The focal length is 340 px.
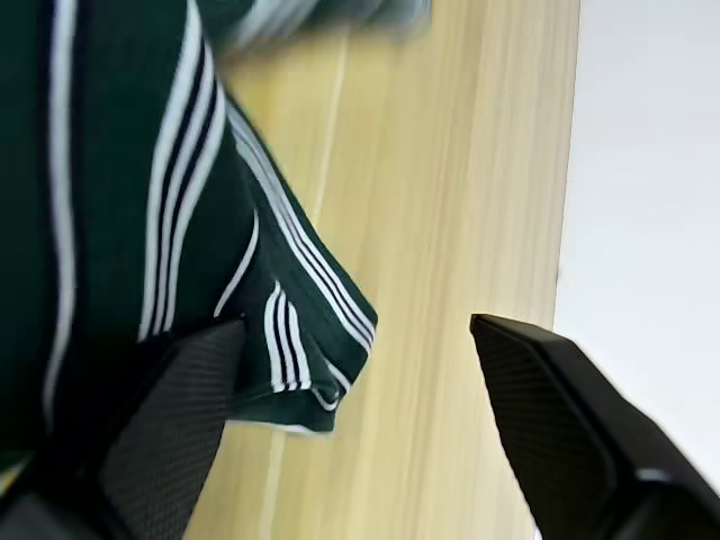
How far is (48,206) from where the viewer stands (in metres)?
0.061

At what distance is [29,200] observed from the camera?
5.8 centimetres

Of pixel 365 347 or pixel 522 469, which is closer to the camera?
pixel 522 469

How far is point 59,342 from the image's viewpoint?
0.211ft

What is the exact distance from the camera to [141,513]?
0.056 metres

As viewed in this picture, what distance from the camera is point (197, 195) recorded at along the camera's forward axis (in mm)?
83

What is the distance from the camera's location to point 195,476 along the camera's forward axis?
71 mm

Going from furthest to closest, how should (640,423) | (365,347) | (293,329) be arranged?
(365,347) > (293,329) > (640,423)

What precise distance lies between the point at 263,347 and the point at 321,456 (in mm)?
67

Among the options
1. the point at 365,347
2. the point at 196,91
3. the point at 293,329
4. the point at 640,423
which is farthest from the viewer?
the point at 365,347

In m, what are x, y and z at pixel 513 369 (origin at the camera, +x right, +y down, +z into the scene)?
(0.034, 0.017, 0.075)

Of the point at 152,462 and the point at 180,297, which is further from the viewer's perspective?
the point at 180,297

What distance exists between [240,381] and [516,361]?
0.251 feet

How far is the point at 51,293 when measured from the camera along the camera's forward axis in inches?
2.47

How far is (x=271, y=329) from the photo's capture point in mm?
112

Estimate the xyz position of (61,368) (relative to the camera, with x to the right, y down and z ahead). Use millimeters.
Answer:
(-57, 15, 65)

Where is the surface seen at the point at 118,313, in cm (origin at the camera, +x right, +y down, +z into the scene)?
(-5.1, 0.5, 7.2)

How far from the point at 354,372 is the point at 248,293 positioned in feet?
0.256

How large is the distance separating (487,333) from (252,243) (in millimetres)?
72

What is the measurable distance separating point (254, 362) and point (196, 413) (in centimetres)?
3.6

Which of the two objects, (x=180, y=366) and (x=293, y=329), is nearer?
(x=180, y=366)

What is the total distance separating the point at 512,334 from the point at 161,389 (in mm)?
71

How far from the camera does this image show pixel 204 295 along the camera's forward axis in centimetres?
9.1
